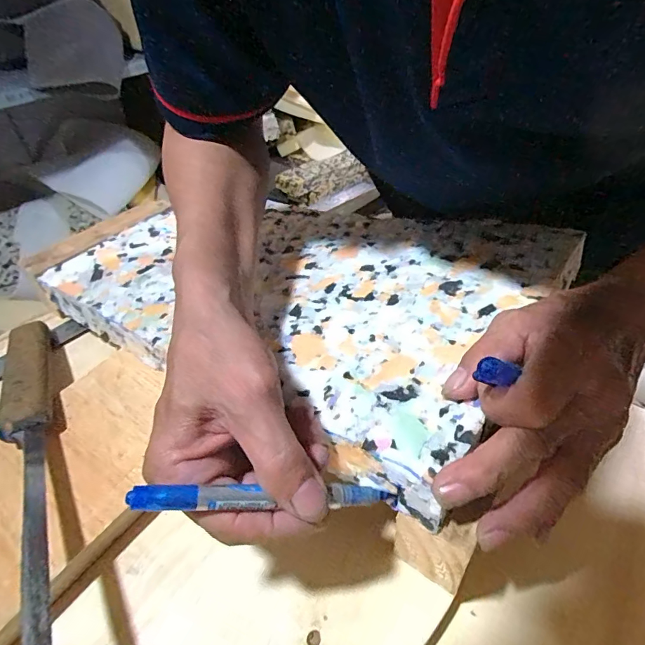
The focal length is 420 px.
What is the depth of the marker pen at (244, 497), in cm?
18.8
